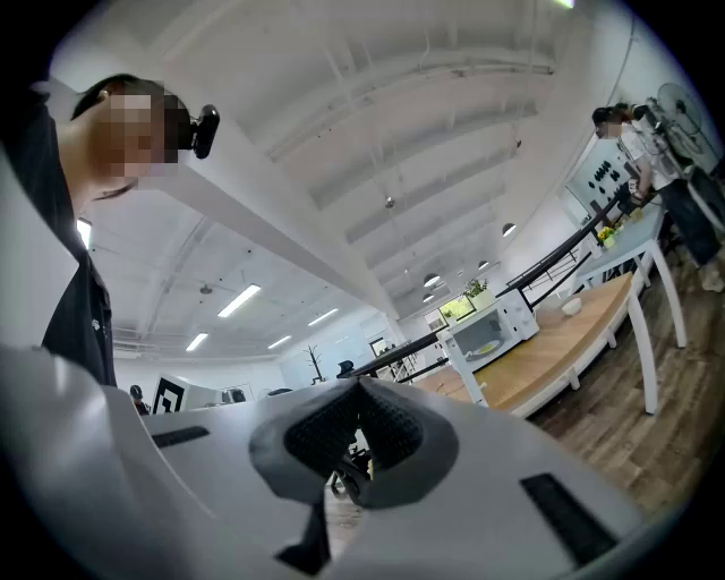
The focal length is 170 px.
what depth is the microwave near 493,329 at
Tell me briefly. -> The distance from the camera to the microwave near 493,329 is 84.2 cm.
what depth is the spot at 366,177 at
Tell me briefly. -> The distance from the camera to the spot at 366,177 is 256.1 cm.
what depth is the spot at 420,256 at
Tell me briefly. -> The distance from the camera to the spot at 420,256 is 537.2 cm.
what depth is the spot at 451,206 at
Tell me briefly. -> The distance from the camera to the spot at 451,206 is 409.8 cm.
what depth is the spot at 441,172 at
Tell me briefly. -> The distance from the camera to the spot at 441,172 is 302.5 cm.
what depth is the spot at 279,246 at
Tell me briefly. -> The distance from the camera to the spot at 279,246 is 131.5 cm.
